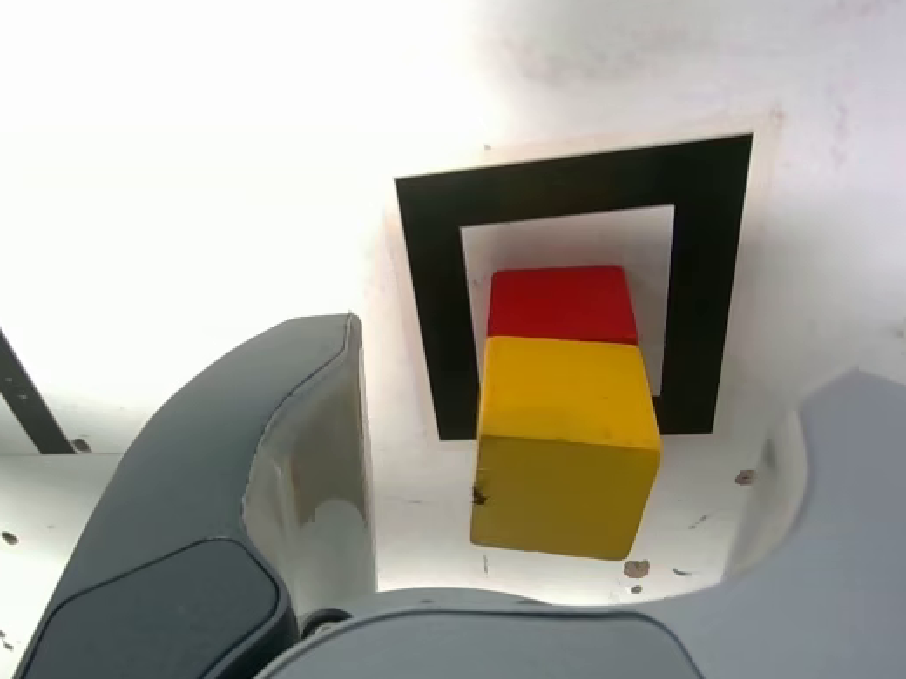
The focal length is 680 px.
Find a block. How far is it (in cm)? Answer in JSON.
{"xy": [568, 434], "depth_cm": 15.4}
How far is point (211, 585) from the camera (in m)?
0.07
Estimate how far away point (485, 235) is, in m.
0.21
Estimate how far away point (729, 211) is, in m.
0.19
